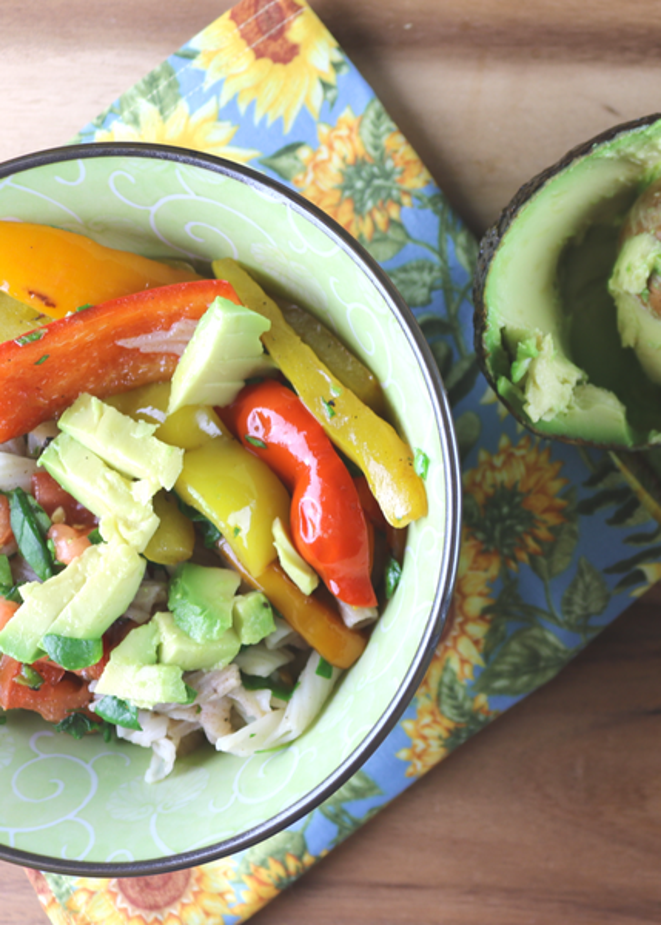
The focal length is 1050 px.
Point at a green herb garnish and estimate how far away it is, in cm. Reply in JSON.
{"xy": [31, 532], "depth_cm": 23.9}
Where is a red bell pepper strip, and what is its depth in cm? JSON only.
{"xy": [308, 486], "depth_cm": 23.3}
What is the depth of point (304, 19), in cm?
27.5
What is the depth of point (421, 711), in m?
0.276
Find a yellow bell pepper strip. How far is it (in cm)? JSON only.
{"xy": [336, 407], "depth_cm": 23.2}
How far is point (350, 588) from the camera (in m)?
0.234
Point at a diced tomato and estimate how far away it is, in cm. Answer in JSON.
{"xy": [57, 500], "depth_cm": 24.5}
